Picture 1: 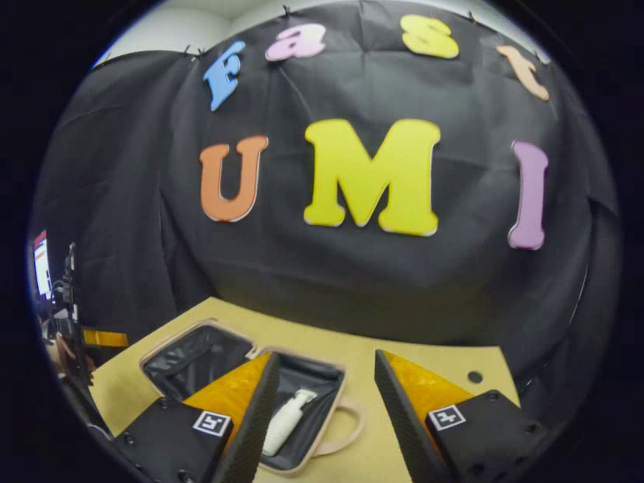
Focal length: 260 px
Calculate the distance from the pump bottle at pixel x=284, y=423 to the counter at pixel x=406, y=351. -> about 0.443 meters
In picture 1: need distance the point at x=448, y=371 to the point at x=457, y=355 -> about 0.092 meters
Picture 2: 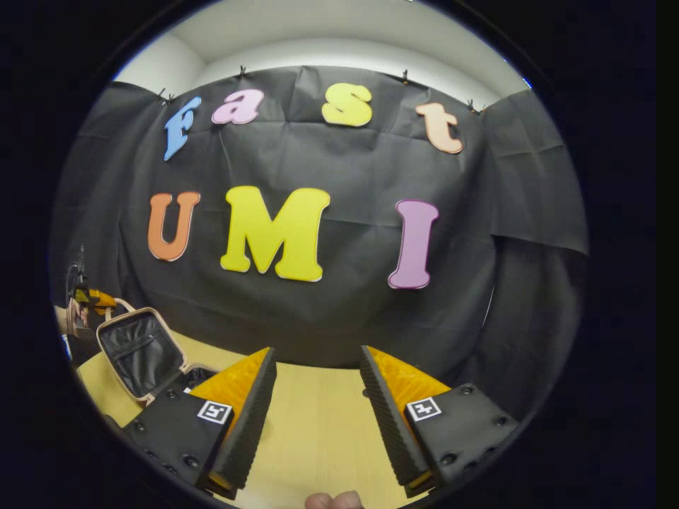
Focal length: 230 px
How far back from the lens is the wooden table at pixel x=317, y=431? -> about 0.419 meters
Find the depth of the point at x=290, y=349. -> about 0.758 meters
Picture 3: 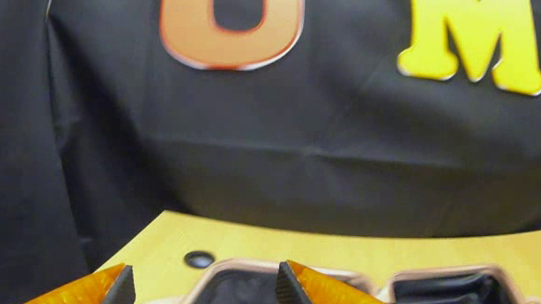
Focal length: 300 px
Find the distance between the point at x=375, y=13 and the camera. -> about 0.429 meters
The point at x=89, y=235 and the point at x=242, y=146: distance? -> about 0.433 meters
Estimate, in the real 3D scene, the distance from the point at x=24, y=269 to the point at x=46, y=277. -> about 0.061 meters
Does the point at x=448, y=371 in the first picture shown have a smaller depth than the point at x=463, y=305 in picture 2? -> yes
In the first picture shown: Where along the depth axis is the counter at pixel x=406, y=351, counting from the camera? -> about 0.640 meters
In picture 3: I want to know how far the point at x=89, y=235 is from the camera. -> about 0.567 meters
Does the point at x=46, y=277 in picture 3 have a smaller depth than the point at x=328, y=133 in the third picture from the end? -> yes
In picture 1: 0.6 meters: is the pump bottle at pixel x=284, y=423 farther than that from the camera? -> no
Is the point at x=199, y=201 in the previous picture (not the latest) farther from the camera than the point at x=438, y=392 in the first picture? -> yes
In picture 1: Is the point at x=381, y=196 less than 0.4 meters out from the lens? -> no
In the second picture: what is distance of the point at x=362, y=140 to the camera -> about 0.745 meters
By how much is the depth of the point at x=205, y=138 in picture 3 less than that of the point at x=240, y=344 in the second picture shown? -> 0.233 meters
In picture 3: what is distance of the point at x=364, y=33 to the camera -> about 0.443 meters
